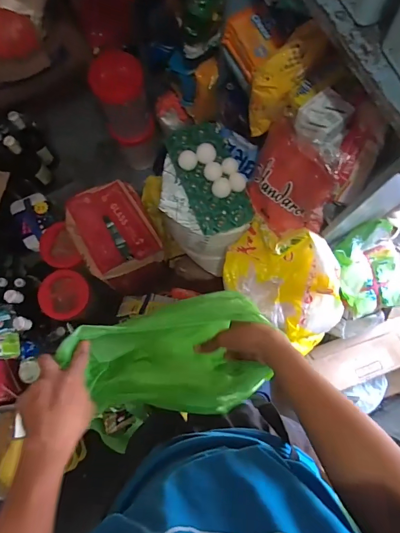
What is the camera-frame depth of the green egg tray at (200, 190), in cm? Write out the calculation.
Edges: (186, 126), (233, 229)
Physical size across the view ≈ 28.6 cm
Apparent size = √((233 - 186)² + (229 - 126)²) = 113 px
Focal length ≈ 350 px
Depth = focal length · physical size / apparent size = 350 · 28.6 / 113 = 88.6 cm
